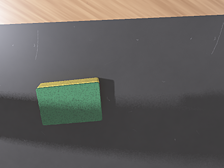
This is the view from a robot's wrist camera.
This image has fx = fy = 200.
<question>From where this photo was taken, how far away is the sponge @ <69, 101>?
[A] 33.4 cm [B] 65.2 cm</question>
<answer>A</answer>
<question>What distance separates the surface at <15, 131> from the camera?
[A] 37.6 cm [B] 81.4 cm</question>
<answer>A</answer>
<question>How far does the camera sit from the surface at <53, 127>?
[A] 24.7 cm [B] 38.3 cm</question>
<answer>B</answer>
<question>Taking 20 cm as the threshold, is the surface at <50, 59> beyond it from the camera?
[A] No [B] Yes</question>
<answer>B</answer>
